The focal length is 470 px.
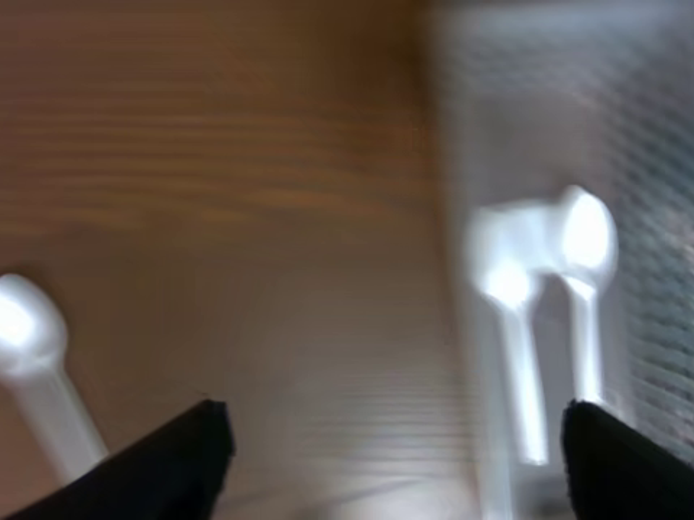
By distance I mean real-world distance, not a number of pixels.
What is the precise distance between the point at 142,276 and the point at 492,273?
236 mm

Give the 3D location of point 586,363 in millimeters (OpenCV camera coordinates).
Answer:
(165, 71, 308)

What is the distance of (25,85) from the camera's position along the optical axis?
332 millimetres

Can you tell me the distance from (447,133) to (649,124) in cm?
14.0

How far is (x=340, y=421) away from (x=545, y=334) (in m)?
0.152

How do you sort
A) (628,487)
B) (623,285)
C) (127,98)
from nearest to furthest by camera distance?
(628,487) → (623,285) → (127,98)

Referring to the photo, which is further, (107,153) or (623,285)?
(107,153)

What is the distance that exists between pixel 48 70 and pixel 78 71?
0.020 meters

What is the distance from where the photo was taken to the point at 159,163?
326mm

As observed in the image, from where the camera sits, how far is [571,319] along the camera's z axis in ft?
1.011

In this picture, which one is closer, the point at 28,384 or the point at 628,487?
the point at 628,487

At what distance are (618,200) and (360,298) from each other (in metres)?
0.189

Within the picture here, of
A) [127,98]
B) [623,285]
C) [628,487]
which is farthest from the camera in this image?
[127,98]

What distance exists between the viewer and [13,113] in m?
0.332

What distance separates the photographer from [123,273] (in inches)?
12.94

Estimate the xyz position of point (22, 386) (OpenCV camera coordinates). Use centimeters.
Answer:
(-21.7, 8.5, 33.4)

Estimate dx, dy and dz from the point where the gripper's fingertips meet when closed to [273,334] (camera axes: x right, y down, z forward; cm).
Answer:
(-5.6, 1.6, 22.8)

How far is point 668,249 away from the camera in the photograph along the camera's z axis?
303mm

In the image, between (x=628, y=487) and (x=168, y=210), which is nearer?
(x=628, y=487)

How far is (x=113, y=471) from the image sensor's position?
67mm

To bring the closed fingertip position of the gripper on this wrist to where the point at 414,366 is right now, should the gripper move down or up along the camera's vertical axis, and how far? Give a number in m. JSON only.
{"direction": "down", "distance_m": 0.038}

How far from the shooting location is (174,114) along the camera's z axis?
1.067 ft

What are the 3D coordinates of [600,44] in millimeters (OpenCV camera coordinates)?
(174, -149, 306)

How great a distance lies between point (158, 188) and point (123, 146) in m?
0.036

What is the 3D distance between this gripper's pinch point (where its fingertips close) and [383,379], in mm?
229

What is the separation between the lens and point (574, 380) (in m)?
0.309

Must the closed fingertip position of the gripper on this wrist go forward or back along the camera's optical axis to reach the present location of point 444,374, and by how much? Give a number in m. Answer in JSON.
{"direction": "forward", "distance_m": 0.220}
